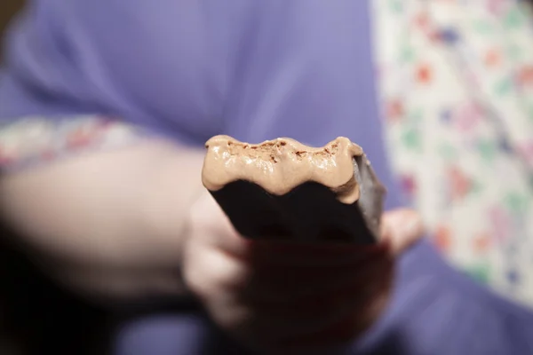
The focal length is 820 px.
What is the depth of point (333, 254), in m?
0.307
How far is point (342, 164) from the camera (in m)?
0.212
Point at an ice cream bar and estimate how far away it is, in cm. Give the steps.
Position in the image: (296, 189)
Endpoints: (202, 173), (381, 205)
Size in pixels = √((381 - 202)² + (205 - 173)²) = 182 px
True size ≈ 4.9 cm
Distance = focal length · true size / size in pixels = 820 · 4.9 / 182 = 22.1 cm
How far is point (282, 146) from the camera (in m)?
0.214
